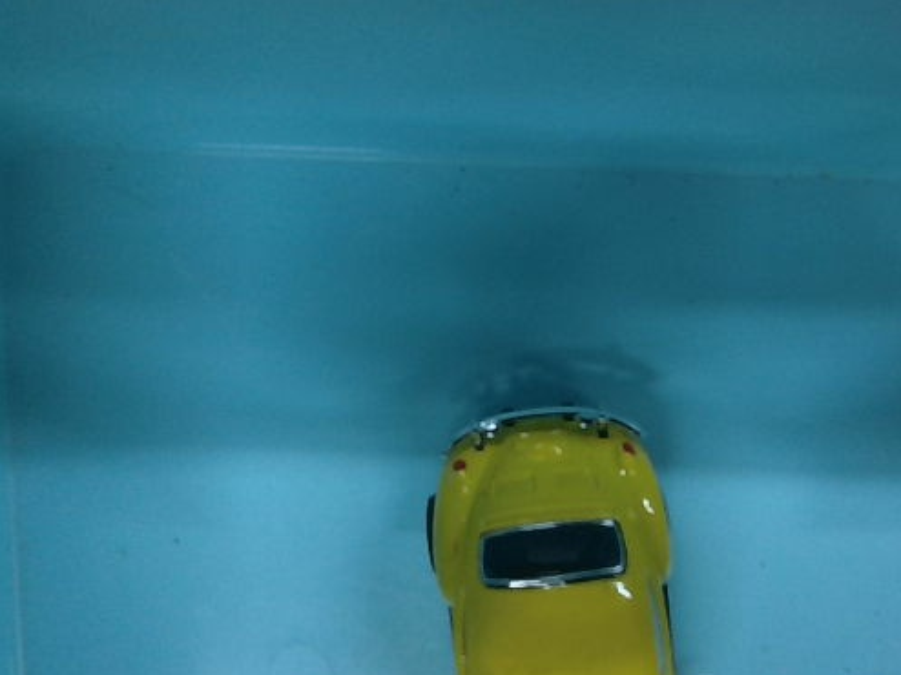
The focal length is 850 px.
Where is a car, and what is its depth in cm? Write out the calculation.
Location: (546, 513)
Edge pixels: (452, 640), (670, 620)
Apparent size = √((670 - 452)² + (640 - 620)²) = 219 px
Real size ≈ 4.1 cm
Depth = focal length × real size / apparent size = 850 × 4.1 / 219 = 15.9 cm
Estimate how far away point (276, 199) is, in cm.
17.6
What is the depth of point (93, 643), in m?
0.19
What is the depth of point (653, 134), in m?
0.17
